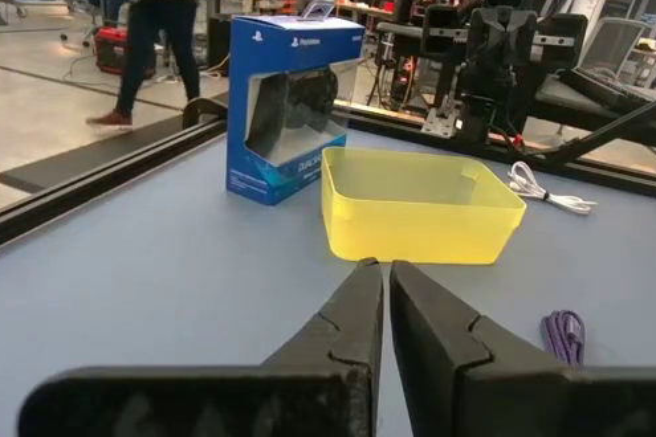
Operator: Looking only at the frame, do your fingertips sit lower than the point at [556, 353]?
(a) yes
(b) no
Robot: b
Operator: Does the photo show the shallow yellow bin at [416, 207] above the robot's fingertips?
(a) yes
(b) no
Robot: a
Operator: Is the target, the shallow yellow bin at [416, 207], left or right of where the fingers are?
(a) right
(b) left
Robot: a
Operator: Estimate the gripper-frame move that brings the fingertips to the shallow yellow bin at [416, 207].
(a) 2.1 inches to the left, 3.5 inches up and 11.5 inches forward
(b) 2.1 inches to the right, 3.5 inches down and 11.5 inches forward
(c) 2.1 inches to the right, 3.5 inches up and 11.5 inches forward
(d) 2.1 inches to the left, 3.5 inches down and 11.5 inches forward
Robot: b
